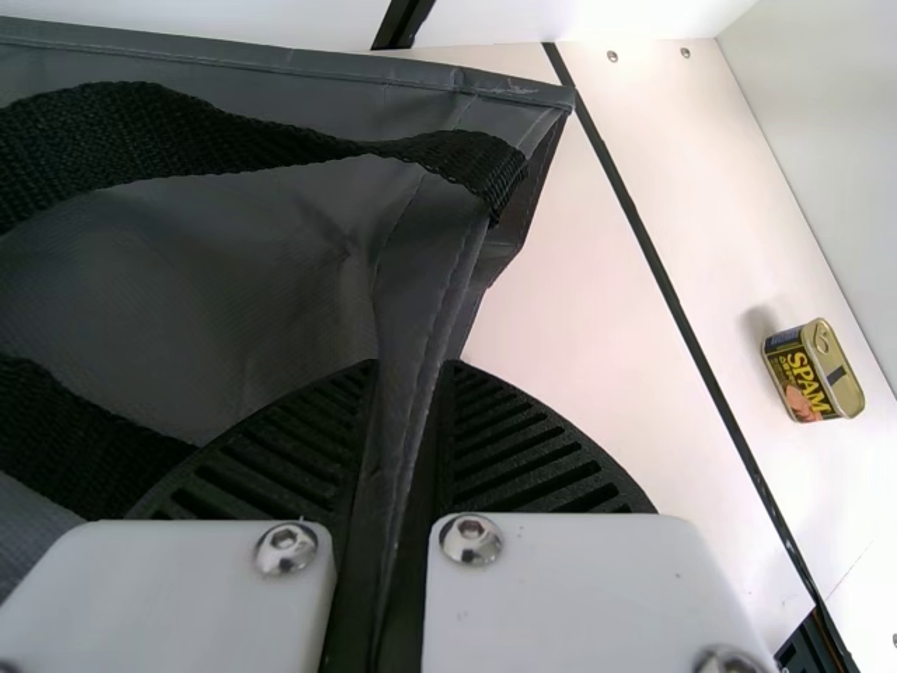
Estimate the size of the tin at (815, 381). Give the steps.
Actual size ≈ 9.6 cm
Edge pixels: (791, 328), (833, 418)
Size in pixels = √((833 - 791)² + (418 - 328)²) = 99 px
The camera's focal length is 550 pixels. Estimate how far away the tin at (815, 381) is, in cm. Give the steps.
Depth = focal length · actual size / size in pixels = 550 · 9.6 / 99 = 53.3 cm
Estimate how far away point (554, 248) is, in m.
0.482
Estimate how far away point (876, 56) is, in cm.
58.5
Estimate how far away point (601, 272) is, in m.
0.501
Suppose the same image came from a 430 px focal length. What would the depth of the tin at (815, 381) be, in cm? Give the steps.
Depth = focal length · actual size / size in pixels = 430 · 9.6 / 99 = 41.7 cm
